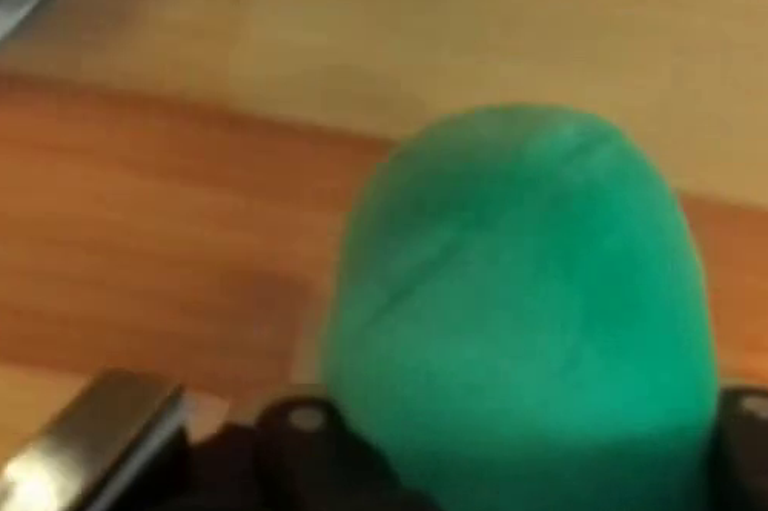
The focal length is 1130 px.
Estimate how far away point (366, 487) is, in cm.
11.2
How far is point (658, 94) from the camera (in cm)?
18.1
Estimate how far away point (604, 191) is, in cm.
12.5
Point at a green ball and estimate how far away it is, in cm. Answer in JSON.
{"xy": [518, 335], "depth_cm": 11.7}
